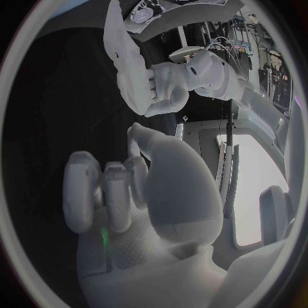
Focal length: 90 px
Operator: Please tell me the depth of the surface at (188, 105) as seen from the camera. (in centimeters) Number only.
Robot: 262.3
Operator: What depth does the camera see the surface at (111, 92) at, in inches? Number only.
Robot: 22.8
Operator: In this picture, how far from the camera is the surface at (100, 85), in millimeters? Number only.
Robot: 479
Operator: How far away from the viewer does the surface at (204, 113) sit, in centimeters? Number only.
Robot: 246.8
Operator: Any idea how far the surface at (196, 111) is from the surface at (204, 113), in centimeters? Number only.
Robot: 31.7
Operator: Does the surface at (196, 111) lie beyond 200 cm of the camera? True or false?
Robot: True
